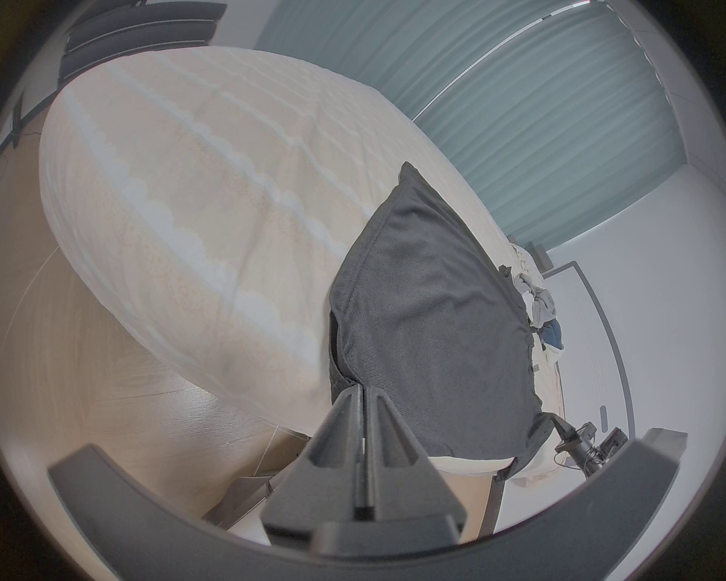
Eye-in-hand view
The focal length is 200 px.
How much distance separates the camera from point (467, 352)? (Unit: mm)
203 millimetres
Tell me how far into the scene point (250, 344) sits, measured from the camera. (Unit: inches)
3.8 inches
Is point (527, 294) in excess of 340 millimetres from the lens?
Yes
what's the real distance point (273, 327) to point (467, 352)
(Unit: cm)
20.3 centimetres
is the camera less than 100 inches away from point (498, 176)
Yes
